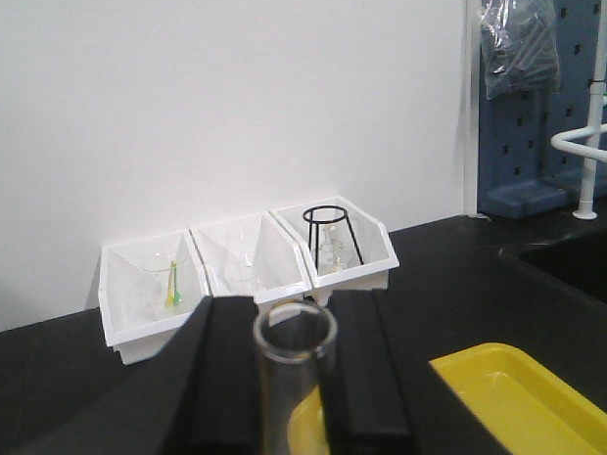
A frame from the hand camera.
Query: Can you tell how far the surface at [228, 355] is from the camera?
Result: 0.093 metres
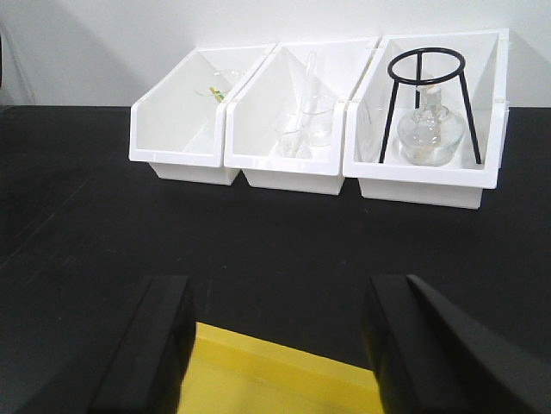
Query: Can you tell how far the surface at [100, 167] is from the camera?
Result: 0.719 metres
